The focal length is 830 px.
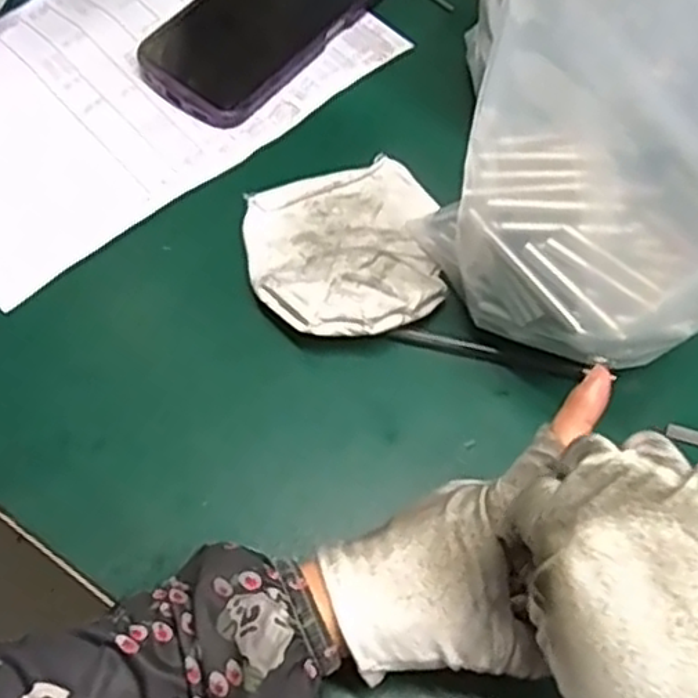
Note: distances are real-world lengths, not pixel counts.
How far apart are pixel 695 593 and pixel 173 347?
0.29m

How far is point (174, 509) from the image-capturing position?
0.40 metres

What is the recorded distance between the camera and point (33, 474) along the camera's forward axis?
0.41 metres

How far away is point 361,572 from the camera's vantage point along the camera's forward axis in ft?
1.01

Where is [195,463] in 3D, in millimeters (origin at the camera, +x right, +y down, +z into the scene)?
(-75, 57, 407)

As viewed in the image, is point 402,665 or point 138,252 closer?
point 402,665

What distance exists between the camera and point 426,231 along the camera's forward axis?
0.46 metres

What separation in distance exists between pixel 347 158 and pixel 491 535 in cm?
28.3

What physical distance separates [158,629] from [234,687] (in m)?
0.04

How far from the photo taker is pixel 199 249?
466 millimetres

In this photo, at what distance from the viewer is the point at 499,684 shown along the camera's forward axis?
336 millimetres

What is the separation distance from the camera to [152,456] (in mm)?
411

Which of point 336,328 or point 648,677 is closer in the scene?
point 648,677

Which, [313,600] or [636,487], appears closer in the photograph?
[636,487]

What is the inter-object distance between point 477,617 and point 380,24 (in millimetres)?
400

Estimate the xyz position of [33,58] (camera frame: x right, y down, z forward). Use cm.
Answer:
(-19.6, -17.8, 55.0)

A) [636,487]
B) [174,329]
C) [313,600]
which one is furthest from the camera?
[174,329]

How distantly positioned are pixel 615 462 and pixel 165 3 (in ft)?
1.44

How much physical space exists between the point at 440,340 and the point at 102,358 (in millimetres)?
175

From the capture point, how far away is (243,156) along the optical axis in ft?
1.68

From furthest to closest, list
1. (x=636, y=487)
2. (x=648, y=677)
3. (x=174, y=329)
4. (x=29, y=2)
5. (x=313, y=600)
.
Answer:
1. (x=29, y=2)
2. (x=174, y=329)
3. (x=313, y=600)
4. (x=636, y=487)
5. (x=648, y=677)

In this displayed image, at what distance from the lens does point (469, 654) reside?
300 mm

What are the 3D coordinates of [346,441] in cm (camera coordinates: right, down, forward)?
(-0.1, 4.6, 40.3)
